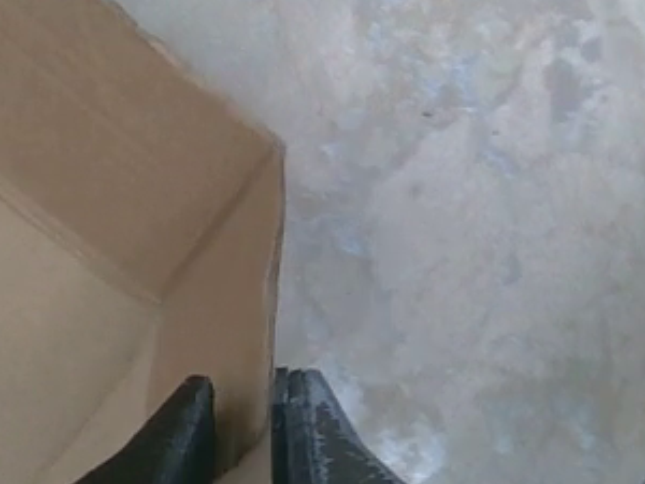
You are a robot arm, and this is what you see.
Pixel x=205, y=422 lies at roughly 12.7 cm from the camera.
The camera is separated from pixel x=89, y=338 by 22.4 cm.
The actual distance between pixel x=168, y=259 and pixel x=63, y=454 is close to 5.2 cm.
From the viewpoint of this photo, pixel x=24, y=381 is 21.8 cm away.
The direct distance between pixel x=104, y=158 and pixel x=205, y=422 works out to 10.3 cm.
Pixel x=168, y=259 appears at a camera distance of 22.3 cm.
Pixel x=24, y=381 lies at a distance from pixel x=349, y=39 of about 13.3 cm.
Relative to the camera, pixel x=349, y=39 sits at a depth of 27.3 cm.
